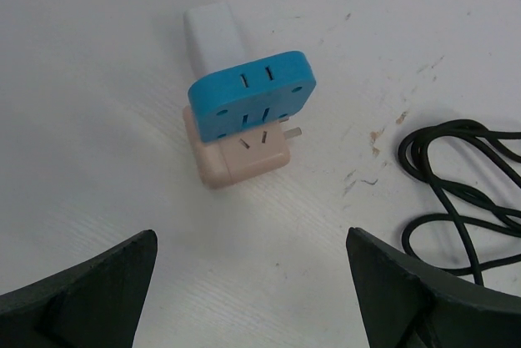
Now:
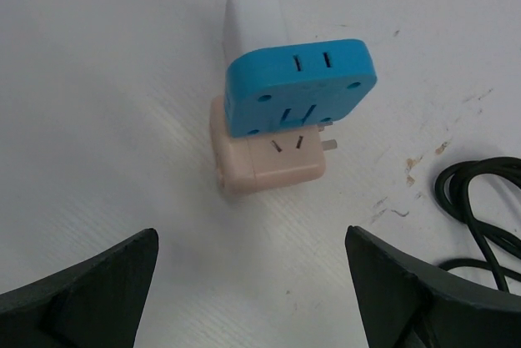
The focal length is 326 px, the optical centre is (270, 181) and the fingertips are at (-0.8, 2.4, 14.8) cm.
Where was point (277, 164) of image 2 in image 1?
[247, 159]
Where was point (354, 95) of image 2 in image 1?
[300, 95]
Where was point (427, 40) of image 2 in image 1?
[378, 19]
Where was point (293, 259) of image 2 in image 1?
[278, 235]
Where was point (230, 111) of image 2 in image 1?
[196, 124]
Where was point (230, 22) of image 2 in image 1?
[190, 40]
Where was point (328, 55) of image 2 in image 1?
[270, 69]
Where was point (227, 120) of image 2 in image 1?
[197, 129]
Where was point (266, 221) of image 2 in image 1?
[249, 205]
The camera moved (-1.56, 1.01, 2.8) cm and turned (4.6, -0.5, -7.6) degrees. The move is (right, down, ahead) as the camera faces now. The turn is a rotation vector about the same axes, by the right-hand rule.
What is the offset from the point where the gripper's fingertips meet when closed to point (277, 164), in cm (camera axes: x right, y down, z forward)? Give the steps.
Same point in image 1: (247, 159)
Lens distortion: small
Without the rotation = (247, 159) rotated by (-4.6, 0.5, 7.6) degrees = (251, 182)
Disparity in x = 251 - 277 = -26 px
Pixels from centre = 251 - 270 = -19 px
Depth = (focal length * move right - pixels from centre * move ahead) / disparity = (326 * (-1.56) - (-19) * 2.8) / (-26) = (-508.56 - (-53.2)) / (-26) = -455.36 / (-26) = 17.5 cm
Right of the camera = (x - centre x) * depth / focal length = (277 - 270) * 17.5 / 326 = 0.4 cm
Down from the camera = (y - centre y) * depth / focal length = (164 - 181) * 17.5 / 326 = -0.9 cm
Offset = (right, down, depth) - fingertips = (0.4, -0.9, 17.5) - (-0.8, 2.4, 14.8) = (1.2, -3.3, 2.7) cm
Would the fingertips close on that exact spot? no
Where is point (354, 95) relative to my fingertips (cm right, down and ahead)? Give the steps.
Same point in image 1: (300, 95)
Lens distortion: small
Without the rotation = (300, 95) rotated by (-4.6, 0.5, 7.6) degrees = (312, 127)
Disparity in x = 312 - 354 = -42 px
Pixels from centre = 312 - 270 = 42 px
Depth = (focal length * move right - pixels from centre * move ahead) / disparity = (326 * (-1.56) - 42 * 2.8) / (-42) = (-508.56 - 117.6) / (-42) = -626.16 / (-42) = 14.9 cm
Right of the camera = (x - centre x) * depth / focal length = (354 - 270) * 14.9 / 326 = 3.8 cm
Down from the camera = (y - centre y) * depth / focal length = (95 - 181) * 14.9 / 326 = -3.9 cm
Offset = (right, down, depth) - fingertips = (3.8, -3.9, 14.9) - (-0.8, 2.4, 14.8) = (4.6, -6.3, 0.1) cm
Would the fingertips close on that exact spot? no
